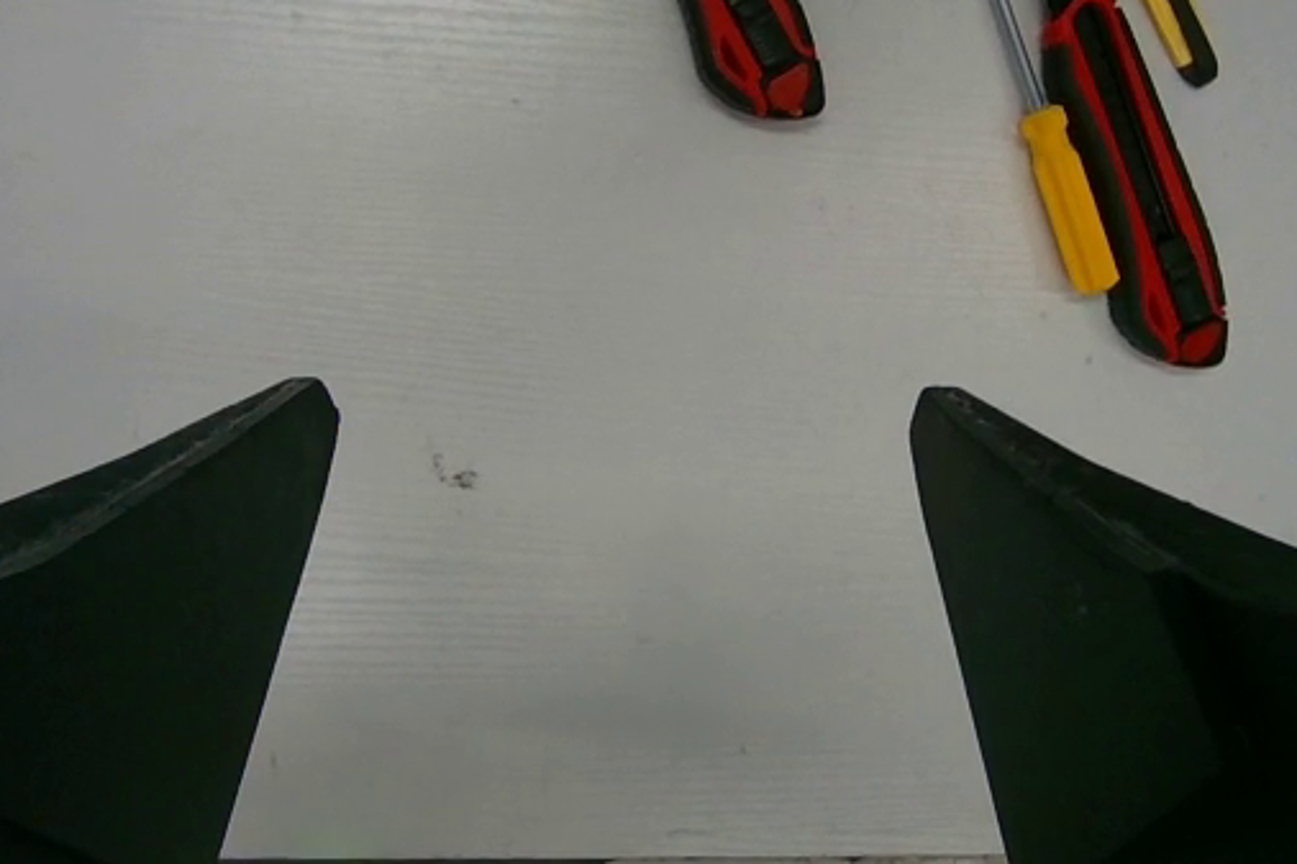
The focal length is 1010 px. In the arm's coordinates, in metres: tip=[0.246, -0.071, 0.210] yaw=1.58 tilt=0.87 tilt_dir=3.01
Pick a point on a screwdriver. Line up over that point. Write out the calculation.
Screwdriver: at (1070, 203)
Where the gripper would land: (549, 325)
Offset right in the picture ≈ 0.181 m
Offset up in the picture ≈ 0.043 m
Picture right, in the arm's axes = (cos(yaw), sin(yaw)) = (cos(1.58), sin(1.58)) = (-0.009, 1.000)
Picture up, in the arm's axes = (-sin(yaw), cos(yaw)) = (-1.000, -0.009)
Move = offset right × picture right + offset up × picture up = 0.181 × (-0.009, 1.000) + 0.043 × (-1.000, -0.009) = (-0.045, 0.181) m
New position = tip + move = (0.246, -0.071) + (-0.045, 0.181) = (0.201, 0.110) m
Length of the move = √((-0.045)² + 0.181²) = 0.187 m
Lined up before the move (within 0.02 m)? 0.187 ≥ 0.02, so no
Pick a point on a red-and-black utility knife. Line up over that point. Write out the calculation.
Red-and-black utility knife: at (752, 37)
Where the gripper would land: (549, 325)
Offset right in the picture ≈ 0.066 m
Offset up in the picture ≈ 0.096 m
Picture right, in the arm's axes = (cos(yaw), sin(yaw)) = (cos(1.58), sin(1.58)) = (-0.009, 1.000)
Picture up, in the arm's axes = (-sin(yaw), cos(yaw)) = (-1.000, -0.009)
Move = offset right × picture right + offset up × picture up = 0.066 × (-0.009, 1.000) + 0.096 × (-1.000, -0.009) = (-0.097, 0.065) m
New position = tip + move = (0.246, -0.071) + (-0.097, 0.065) = (0.149, -0.006) m
Length of the move = √((-0.097)² + 0.065²) = 0.117 m
Lined up before the move (within 0.02 m)? 0.117 ≥ 0.02, so no
